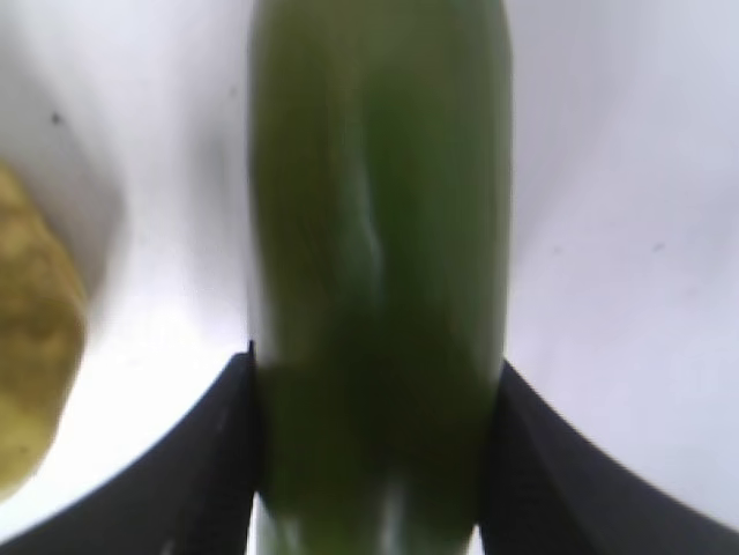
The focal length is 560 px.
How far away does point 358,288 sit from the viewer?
8.3 centimetres

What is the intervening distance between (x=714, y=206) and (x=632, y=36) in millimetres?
39

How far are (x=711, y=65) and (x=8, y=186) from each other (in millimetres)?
126

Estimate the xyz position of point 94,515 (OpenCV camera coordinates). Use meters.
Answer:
(-0.032, 0.029, 0.065)

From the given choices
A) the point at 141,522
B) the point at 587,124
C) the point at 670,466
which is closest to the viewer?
the point at 141,522

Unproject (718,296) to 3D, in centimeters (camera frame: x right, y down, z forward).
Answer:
(7.5, 0.9, 12.4)

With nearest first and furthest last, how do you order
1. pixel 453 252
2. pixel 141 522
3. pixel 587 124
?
1. pixel 141 522
2. pixel 453 252
3. pixel 587 124

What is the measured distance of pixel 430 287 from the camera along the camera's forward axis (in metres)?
0.084

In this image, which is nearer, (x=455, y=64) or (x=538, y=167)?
(x=455, y=64)

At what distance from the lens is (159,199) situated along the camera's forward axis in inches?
4.51

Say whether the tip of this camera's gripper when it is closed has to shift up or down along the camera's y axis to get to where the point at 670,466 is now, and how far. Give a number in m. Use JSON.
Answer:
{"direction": "down", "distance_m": 0.027}

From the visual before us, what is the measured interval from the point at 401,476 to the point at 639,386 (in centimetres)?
7.3

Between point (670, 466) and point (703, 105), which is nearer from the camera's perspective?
point (703, 105)

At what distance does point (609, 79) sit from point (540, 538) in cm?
7.9

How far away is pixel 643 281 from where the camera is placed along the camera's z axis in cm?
12.3

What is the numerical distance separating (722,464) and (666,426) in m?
0.021

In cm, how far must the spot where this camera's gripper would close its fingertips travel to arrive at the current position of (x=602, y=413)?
6.0

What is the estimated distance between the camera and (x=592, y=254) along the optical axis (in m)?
0.120

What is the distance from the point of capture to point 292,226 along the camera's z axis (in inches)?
3.33

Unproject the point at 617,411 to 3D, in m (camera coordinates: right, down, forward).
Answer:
(0.059, 0.037, 0.137)

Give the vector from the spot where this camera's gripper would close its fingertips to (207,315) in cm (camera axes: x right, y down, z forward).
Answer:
(-3.5, -1.3, 0.4)

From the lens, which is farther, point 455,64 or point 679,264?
point 679,264

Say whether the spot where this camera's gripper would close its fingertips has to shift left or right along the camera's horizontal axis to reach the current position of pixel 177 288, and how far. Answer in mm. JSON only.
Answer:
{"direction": "left", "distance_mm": 41}

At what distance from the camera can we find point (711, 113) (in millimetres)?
108

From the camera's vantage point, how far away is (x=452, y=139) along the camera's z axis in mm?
81

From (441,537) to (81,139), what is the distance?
0.098 metres

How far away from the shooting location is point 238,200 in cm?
11.4
